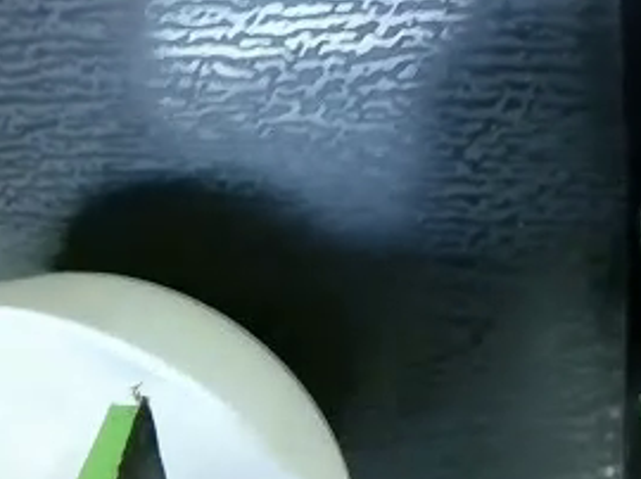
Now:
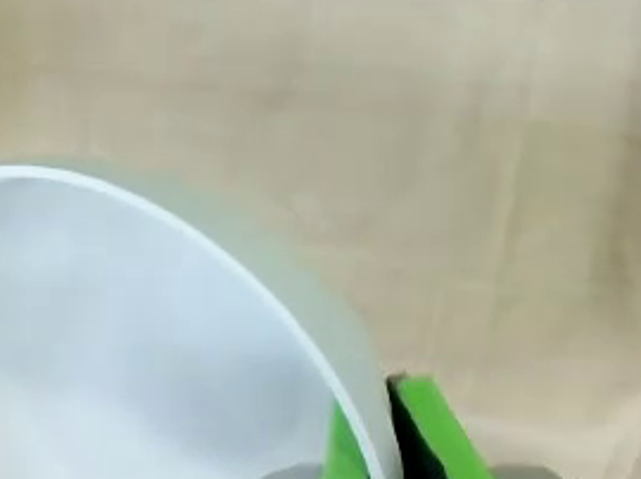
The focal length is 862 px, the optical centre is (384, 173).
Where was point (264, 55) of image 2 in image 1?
out of view
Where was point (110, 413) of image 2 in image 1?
out of view
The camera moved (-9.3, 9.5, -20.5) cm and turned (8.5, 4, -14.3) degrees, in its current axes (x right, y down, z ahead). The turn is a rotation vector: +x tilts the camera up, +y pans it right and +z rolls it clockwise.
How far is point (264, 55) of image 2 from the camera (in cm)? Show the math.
In image 1: out of view, so can't triangulate
Depth by eye: about 39.7 cm
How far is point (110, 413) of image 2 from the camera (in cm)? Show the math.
In image 1: out of view, so can't triangulate
Depth by eye: about 17.8 cm
